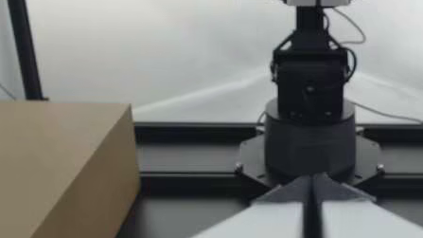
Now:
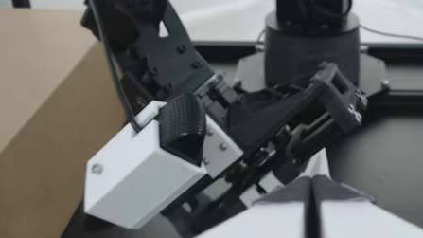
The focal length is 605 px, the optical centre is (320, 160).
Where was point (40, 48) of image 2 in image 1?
[53, 144]
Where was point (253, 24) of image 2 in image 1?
[254, 104]
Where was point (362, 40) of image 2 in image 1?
[358, 121]
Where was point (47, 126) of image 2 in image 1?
[60, 224]
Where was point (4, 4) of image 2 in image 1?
[17, 91]
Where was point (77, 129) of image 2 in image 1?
[86, 222]
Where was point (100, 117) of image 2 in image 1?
[108, 206]
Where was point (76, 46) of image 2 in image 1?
[87, 142]
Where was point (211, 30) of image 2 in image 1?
[213, 111]
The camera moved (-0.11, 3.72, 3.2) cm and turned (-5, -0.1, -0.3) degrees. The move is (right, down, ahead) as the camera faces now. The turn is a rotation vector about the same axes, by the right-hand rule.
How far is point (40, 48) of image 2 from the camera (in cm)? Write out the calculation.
Match in image 1: (53, 144)
Lens distortion: small
Without the rotation = (53, 144) rotated by (5, 0.1, 0.3) degrees = (53, 90)
Parallax in y = 90 - 48 = 42 px
Pixels from centre = 90 - 160 = -70 px
Depth = (focal length * move down - pixels from centre * move ahead) / parallax = (605 * 3.72 - (-70) * 3.2) / 42 = (2250.6 - (-224)) / 42 = 2474.6 / 42 = 58.9 cm
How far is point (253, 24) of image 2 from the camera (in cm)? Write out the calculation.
Match in image 1: (254, 104)
Lens distortion: small
Without the rotation = (254, 104) rotated by (5, 0.1, 0.3) degrees = (255, 50)
Parallax in y = 50 - 24 = 26 px
Pixels from centre = 50 - 160 = -110 px
Depth = (focal length * move down - pixels from centre * move ahead) / parallax = (605 * 3.72 - (-110) * 3.2) / 26 = (2250.6 - (-352)) / 26 = 2602.6 / 26 = 100.1 cm
